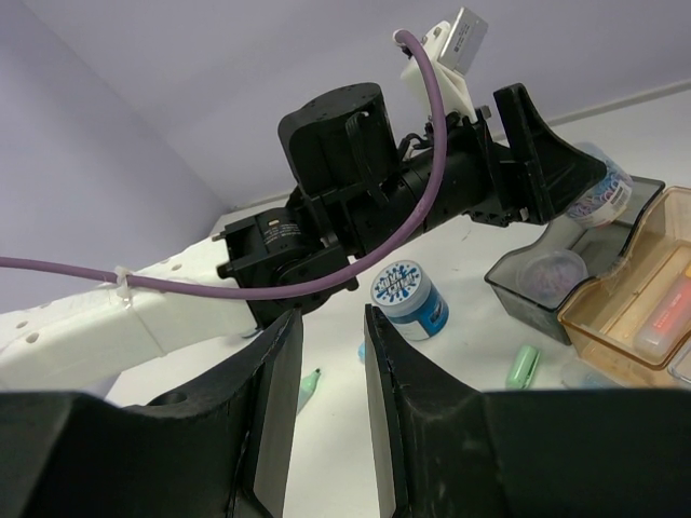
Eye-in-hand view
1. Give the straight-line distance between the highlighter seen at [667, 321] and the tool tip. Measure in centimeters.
31.6 centimeters
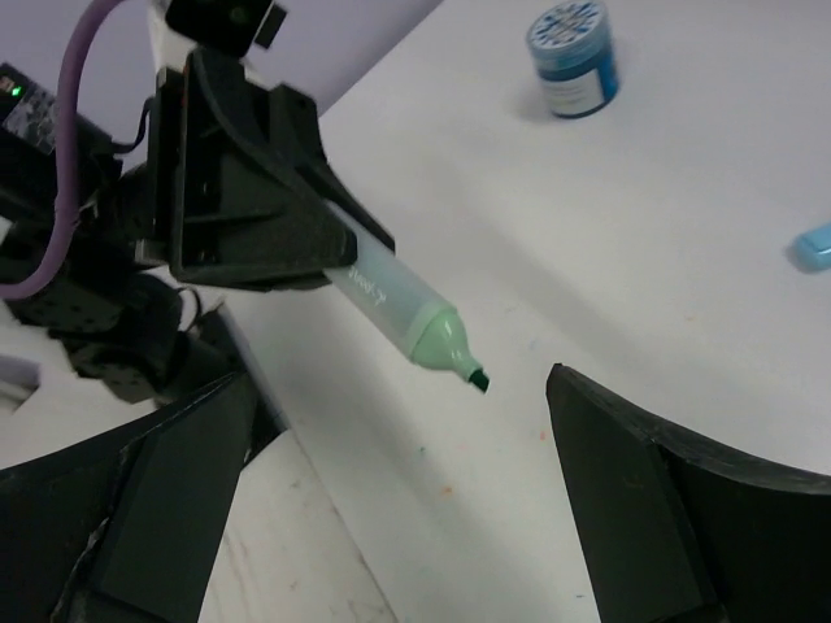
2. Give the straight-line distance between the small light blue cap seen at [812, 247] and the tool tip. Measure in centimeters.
27.2 centimeters
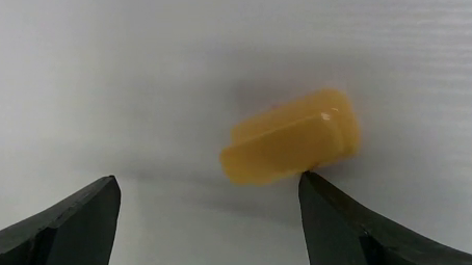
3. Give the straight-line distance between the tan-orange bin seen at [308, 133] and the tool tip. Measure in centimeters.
4.1 centimeters
